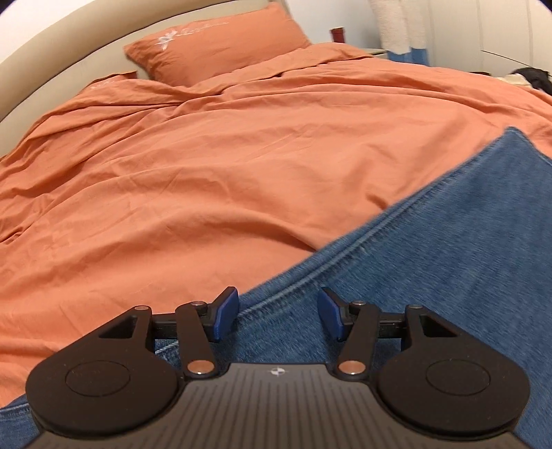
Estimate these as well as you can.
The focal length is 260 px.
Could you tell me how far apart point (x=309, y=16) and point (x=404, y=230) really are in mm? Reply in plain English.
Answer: The segment joining point (x=309, y=16) and point (x=404, y=230) has a length of 1528mm.
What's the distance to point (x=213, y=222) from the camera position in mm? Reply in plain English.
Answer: In camera coordinates, point (x=213, y=222) has a depth of 211mm.
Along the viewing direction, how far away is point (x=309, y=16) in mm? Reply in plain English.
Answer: In camera coordinates, point (x=309, y=16) has a depth of 1078mm.
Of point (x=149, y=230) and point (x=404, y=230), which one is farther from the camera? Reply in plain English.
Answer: Of point (x=404, y=230) and point (x=149, y=230), the camera is farther from point (x=149, y=230).
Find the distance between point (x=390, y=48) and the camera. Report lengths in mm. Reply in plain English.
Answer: The camera is separated from point (x=390, y=48) by 1169mm.
